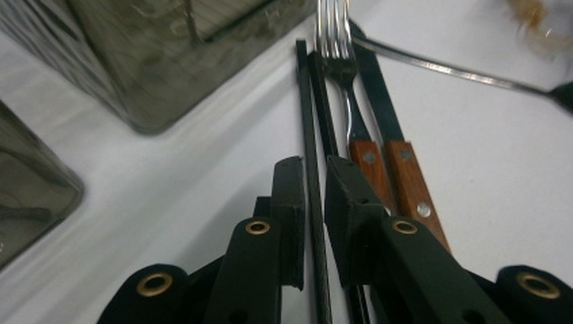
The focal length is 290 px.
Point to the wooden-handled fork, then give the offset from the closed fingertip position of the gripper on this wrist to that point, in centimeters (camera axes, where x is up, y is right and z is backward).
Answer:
(352, 127), offset (2.5, 2.3, -3.2)

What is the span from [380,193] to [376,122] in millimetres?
43

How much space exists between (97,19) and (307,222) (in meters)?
0.093

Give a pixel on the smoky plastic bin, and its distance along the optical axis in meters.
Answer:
(168,61), 0.114 meters

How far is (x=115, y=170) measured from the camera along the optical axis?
126 mm

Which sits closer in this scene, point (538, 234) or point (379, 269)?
point (379, 269)

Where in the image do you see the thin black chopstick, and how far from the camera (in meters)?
[306, 101], 0.153 meters

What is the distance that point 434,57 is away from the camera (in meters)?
0.193

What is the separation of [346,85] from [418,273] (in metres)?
0.125

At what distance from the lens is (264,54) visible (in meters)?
0.172

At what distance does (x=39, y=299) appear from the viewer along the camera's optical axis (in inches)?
3.92

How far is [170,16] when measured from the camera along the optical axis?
0.103 metres

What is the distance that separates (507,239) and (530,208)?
0.082ft

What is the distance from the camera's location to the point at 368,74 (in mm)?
168

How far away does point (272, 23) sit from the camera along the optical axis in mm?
162

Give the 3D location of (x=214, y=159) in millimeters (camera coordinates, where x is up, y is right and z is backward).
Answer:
(1, -33, -134)

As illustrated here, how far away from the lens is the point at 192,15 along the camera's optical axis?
0.364ft

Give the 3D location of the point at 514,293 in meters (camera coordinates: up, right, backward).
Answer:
(-0.024, 0.041, -0.052)

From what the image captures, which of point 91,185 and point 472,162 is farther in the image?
point 472,162

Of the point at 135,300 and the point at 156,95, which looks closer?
the point at 135,300
